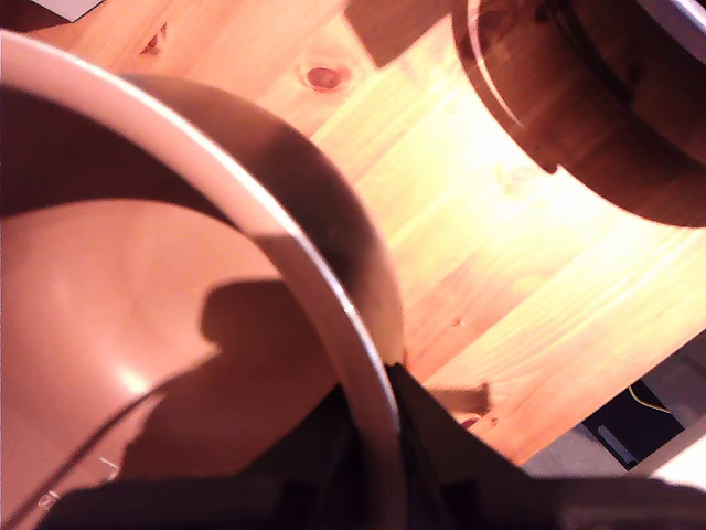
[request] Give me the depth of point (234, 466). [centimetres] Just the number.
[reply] 18.4
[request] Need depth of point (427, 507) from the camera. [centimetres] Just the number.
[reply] 8.4
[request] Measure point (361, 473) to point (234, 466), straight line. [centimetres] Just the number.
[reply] 9.7
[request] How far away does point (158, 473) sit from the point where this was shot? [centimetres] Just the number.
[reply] 18.3
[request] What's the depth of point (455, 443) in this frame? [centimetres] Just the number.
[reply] 8.9
